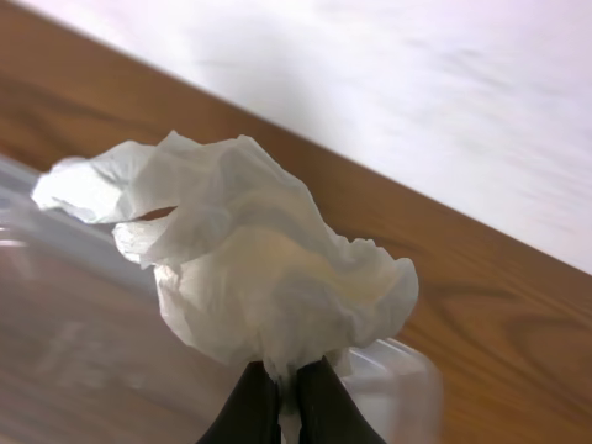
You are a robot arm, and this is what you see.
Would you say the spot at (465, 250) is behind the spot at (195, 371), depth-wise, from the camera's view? yes
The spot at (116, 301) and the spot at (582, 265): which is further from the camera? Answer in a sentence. Comparing the spot at (116, 301) with the spot at (582, 265), the object at greater depth is the spot at (582, 265).
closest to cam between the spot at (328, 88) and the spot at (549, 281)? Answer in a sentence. Looking at the spot at (328, 88) and the spot at (549, 281), what sits nearer the lens is the spot at (328, 88).
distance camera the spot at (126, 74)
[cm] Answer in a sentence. The range from the camera to the spot at (126, 74) is 37.8 cm.
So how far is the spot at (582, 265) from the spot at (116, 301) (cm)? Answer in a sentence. The actual distance between the spot at (582, 265) and the spot at (116, 301) is close to 45.9 cm.
